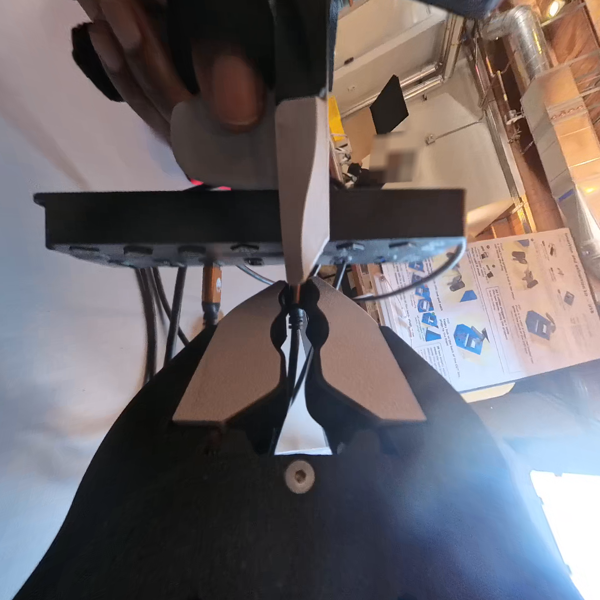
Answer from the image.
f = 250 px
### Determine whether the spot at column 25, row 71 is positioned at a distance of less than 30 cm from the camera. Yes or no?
yes

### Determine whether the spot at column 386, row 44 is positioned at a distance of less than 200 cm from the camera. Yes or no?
no

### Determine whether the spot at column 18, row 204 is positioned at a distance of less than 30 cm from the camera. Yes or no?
yes

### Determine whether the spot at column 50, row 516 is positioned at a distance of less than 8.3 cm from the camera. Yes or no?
no

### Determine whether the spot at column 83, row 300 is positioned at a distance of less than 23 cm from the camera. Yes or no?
yes

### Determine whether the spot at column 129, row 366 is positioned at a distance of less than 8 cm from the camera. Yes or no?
no

